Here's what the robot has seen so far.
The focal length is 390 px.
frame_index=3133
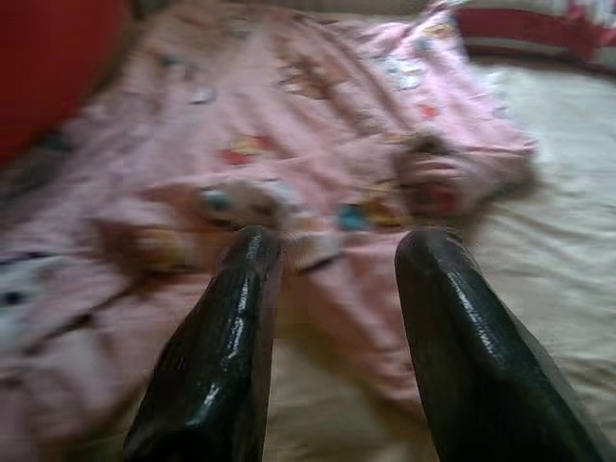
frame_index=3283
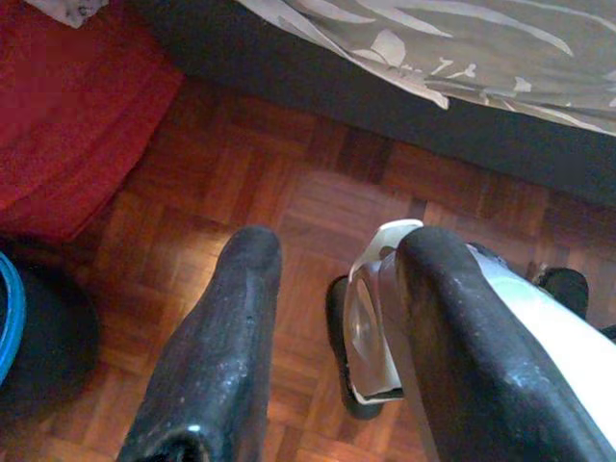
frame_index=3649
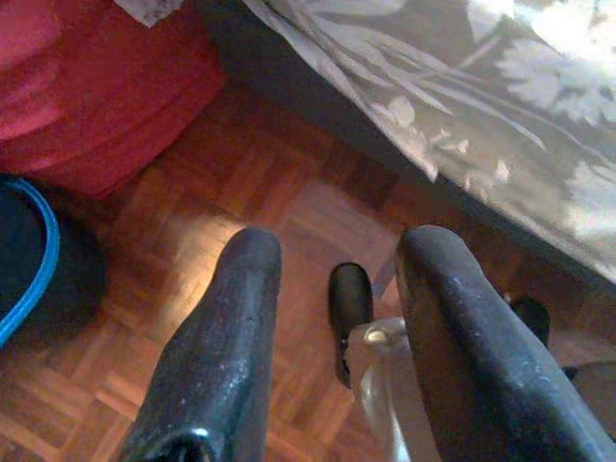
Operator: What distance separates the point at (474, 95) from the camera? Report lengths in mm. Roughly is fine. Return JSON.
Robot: {"value_mm": 312}
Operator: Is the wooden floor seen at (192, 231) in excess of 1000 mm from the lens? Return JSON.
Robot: {"value": false}
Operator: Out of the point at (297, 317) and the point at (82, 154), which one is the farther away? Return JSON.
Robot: {"value": "point at (297, 317)"}
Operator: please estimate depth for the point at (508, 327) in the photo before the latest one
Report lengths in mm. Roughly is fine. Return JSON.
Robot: {"value_mm": 62}
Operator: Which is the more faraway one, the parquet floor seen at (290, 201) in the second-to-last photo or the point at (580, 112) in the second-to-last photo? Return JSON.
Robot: {"value": "parquet floor seen at (290, 201) in the second-to-last photo"}
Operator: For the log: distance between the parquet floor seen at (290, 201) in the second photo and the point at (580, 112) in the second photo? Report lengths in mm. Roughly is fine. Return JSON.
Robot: {"value_mm": 372}
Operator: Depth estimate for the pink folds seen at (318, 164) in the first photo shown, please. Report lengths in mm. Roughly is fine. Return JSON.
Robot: {"value_mm": 555}
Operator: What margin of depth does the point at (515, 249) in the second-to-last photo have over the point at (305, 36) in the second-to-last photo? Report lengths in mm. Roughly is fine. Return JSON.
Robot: {"value_mm": 251}
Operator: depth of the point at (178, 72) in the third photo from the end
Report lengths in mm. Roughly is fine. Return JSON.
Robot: {"value_mm": 801}
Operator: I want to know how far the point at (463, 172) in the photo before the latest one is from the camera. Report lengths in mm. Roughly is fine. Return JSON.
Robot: {"value_mm": 591}
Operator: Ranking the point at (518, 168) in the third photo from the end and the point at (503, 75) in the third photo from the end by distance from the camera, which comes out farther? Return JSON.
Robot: {"value": "point at (503, 75) in the third photo from the end"}
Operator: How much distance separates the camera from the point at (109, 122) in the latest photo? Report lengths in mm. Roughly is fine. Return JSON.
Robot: {"value_mm": 471}
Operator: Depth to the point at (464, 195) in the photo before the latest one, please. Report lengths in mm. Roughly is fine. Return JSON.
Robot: {"value_mm": 588}
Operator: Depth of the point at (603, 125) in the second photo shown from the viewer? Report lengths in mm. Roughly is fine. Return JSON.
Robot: {"value_mm": 335}
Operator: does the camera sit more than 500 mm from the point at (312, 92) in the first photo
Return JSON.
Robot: {"value": true}
